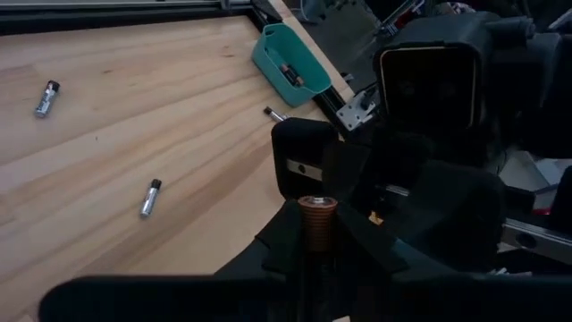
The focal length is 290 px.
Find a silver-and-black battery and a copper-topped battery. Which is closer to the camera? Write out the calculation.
Silver-and-black battery: pixel (52, 88), depth ≈ 29.6 cm
Copper-topped battery: pixel (318, 206), depth ≈ 9.8 cm
Compare the depths: 9.8 < 29.6
Closer: copper-topped battery
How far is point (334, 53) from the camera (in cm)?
291.1
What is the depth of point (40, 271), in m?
0.236
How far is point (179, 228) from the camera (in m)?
0.321
